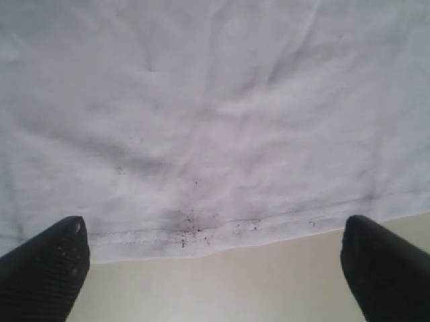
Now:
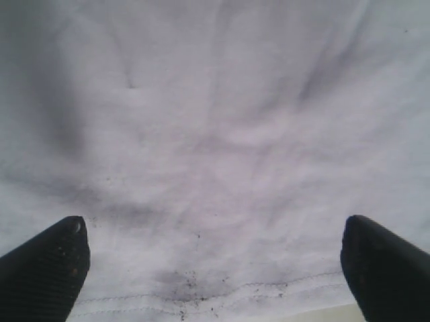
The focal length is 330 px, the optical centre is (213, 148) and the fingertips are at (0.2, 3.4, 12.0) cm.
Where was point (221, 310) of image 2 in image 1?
[212, 239]
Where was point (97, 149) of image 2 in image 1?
[123, 116]
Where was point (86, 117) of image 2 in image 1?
[117, 92]
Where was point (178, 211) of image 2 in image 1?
[181, 163]
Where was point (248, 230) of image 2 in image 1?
[231, 178]
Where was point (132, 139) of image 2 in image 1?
[149, 109]
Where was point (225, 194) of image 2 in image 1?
[215, 151]
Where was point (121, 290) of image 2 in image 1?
[136, 225]
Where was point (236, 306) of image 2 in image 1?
[223, 236]
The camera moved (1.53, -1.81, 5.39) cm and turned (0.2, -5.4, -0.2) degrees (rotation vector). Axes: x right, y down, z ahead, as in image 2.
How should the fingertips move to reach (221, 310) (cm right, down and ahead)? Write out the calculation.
Match in image 1: (212, 239)
Lens distortion: small
Without the rotation = (212, 239) rotated by (-0.2, 5.4, 0.2) degrees = (243, 241)
Disparity in y = 241 - 310 = -69 px
Pixels from centre = 241 - 148 = 93 px
Depth = (focal length · move down - pixels from centre · move ahead) / disparity = (330 · (-1.81) - 93 · 5.39) / (-69) = (-597.3 - 501.27) / (-69) = -1098.57 / (-69) = 15.9 cm
Right of the camera = (x - centre x) · depth / focal length = (221 - 213) · 15.9 / 330 = 0.4 cm
Down from the camera = (y - centre y) · depth / focal length = (310 - 148) · 15.9 / 330 = 7.8 cm
Offset = (right, down, depth) - fingertips = (0.4, 7.8, 15.9) - (0.2, 3.4, 12.0) = (0.2, 4.4, 3.9) cm
Would closing now pinch that exact spot? no
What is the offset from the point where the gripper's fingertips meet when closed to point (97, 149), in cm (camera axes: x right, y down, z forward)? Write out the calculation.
Match in image 1: (123, 116)
Lens distortion: small
Without the rotation = (123, 116) rotated by (-0.2, 5.4, 0.2) degrees = (156, 118)
Disparity in x = 156 - 97 = 59 px
Pixels from centre = 156 - 213 = -57 px
Depth = (focal length · move right - pixels from centre · move ahead) / disparity = (330 · 1.53 - (-57) · 5.39) / 59 = (504.9 - (-307.23)) / 59 = 812.13 / 59 = 13.8 cm
Right of the camera = (x - centre x) · depth / focal length = (97 - 213) · 13.8 / 330 = -4.9 cm
Down from the camera = (y - centre y) · depth / focal length = (149 - 148) · 13.8 / 330 = 0.0 cm
Offset = (right, down, depth) - fingertips = (-4.9, 0.0, 13.8) - (0.2, 3.4, 12.0) = (-5.1, -3.4, 1.8) cm
Would closing now pinch that exact spot? no
